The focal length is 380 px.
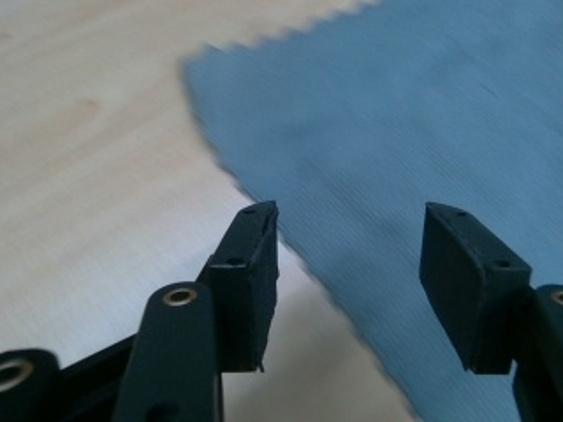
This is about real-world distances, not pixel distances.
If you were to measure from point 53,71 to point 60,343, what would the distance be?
4.86 inches

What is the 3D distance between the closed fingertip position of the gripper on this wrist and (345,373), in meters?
0.043

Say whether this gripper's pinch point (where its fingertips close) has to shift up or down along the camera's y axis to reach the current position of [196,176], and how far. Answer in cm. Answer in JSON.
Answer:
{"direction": "up", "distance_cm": 2.1}

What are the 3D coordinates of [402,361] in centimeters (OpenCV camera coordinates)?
(3.8, 4.7, 11.6)

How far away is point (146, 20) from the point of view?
0.637ft

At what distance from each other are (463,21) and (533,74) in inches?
1.73

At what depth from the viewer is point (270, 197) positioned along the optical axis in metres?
0.145

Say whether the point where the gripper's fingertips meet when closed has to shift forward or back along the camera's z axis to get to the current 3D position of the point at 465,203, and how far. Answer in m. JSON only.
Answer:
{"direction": "forward", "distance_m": 0.026}

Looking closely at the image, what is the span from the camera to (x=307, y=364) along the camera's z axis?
118 millimetres

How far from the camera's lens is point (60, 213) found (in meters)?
0.147

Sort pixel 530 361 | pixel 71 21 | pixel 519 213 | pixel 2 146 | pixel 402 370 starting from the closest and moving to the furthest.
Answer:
1. pixel 530 361
2. pixel 402 370
3. pixel 519 213
4. pixel 2 146
5. pixel 71 21

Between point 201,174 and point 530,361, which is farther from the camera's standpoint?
point 201,174

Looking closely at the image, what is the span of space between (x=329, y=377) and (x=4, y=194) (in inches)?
5.40

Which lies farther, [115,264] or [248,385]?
[115,264]

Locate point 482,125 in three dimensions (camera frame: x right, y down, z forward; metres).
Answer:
(0.085, -0.036, 0.154)

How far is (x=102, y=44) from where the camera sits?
0.187 meters

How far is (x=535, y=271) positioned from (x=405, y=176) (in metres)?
0.056

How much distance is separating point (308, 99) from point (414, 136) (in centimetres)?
4.8

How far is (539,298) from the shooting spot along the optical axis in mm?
61

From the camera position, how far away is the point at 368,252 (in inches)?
5.22

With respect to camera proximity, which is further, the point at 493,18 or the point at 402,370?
the point at 493,18

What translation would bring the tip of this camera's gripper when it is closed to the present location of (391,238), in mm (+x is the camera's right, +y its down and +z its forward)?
(20, 2, 22)

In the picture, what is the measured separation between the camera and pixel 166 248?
0.138 metres

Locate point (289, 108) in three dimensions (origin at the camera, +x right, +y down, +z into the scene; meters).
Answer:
(0.004, -0.044, 0.164)

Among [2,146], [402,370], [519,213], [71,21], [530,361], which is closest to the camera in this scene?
[530,361]

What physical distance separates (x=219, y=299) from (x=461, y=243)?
1.91 inches

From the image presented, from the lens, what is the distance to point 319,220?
0.457ft
